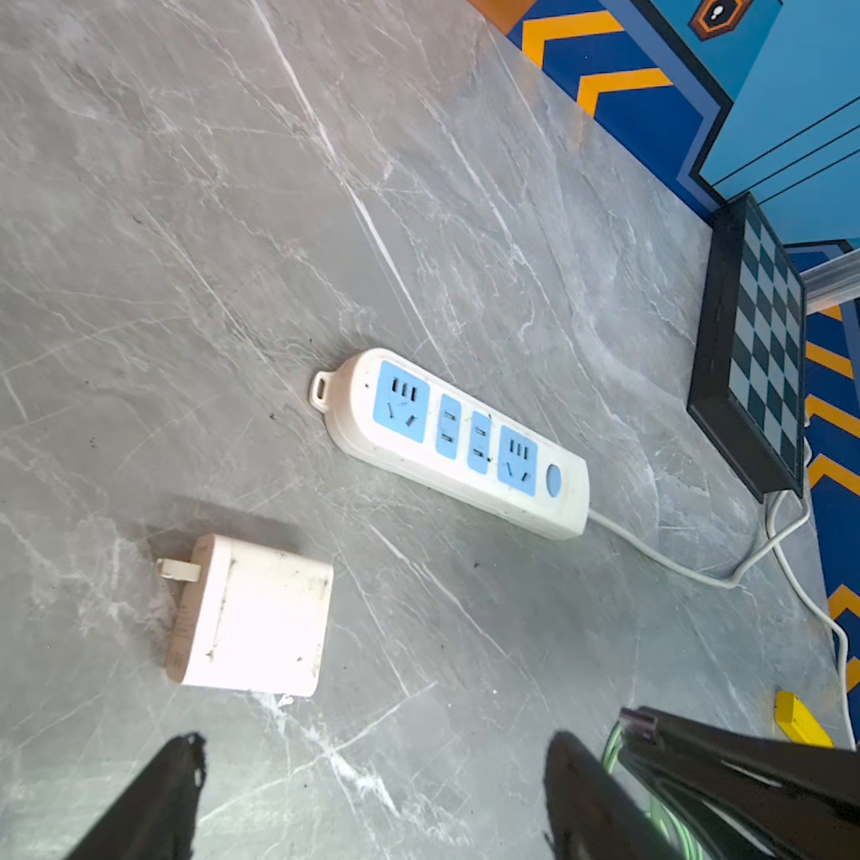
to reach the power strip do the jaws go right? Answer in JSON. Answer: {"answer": true}
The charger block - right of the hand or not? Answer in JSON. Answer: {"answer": false}
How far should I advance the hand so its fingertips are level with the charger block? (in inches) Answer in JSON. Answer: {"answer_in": 4.0}
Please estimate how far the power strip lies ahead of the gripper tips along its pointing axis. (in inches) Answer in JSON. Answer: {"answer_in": 8.1}
